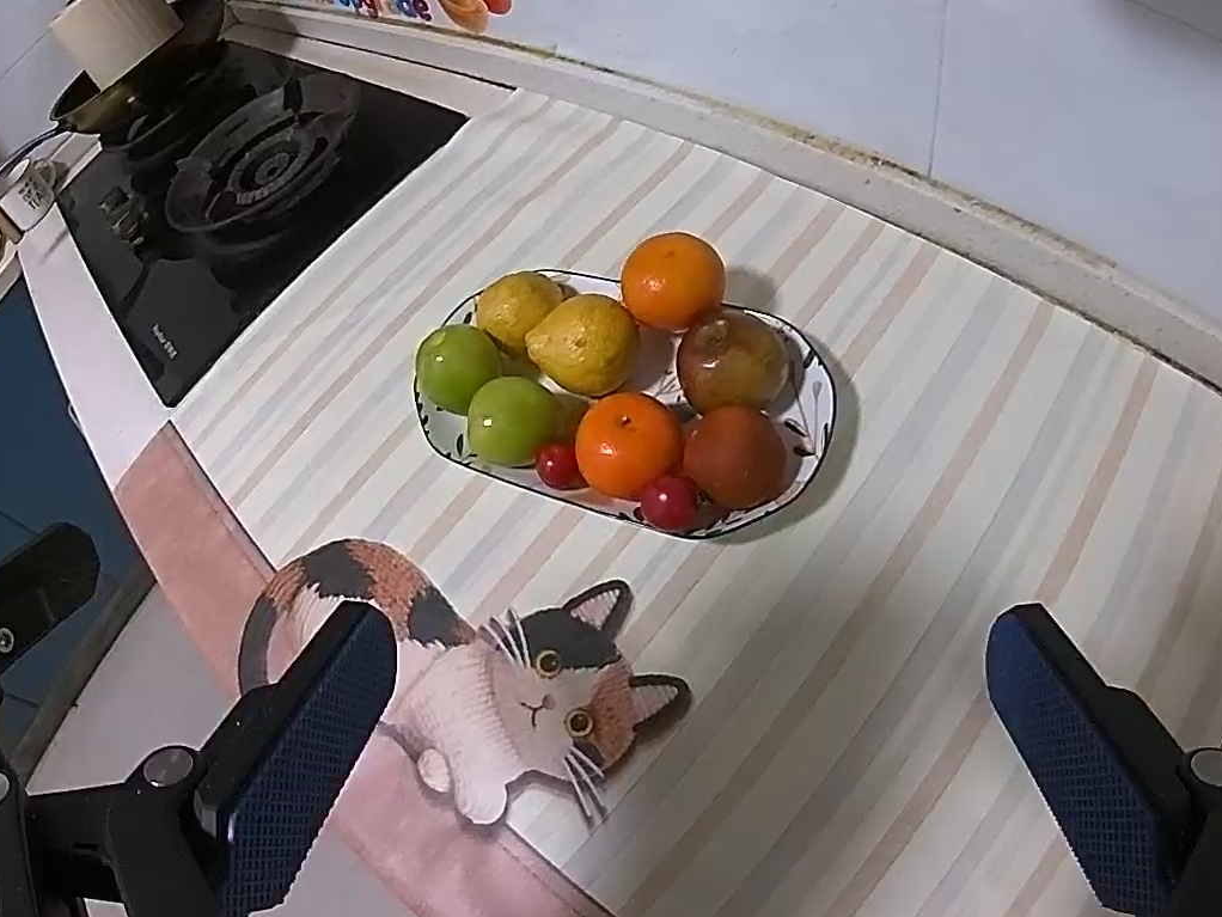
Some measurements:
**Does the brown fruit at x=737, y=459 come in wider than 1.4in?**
yes

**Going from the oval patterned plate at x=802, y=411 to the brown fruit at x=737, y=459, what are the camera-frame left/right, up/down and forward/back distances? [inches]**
left 2in; down 1in; back 2in

